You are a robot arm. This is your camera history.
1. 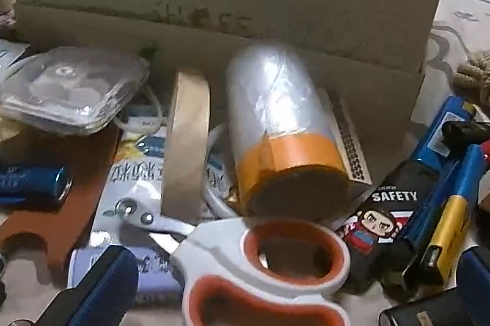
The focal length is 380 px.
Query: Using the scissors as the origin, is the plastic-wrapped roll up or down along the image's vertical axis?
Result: up
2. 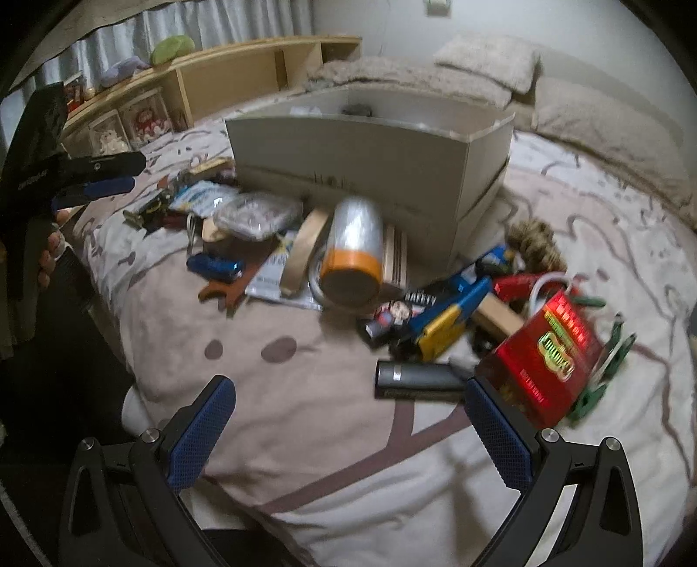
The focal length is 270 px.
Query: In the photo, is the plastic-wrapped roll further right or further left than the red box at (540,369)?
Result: left
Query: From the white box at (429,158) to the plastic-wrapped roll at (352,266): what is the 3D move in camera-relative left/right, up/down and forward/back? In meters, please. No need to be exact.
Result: left 0.05, down 0.08 and forward 0.00
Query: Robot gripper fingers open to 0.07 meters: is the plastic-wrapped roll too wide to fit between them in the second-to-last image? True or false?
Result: False.
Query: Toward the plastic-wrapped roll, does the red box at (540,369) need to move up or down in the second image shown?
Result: up
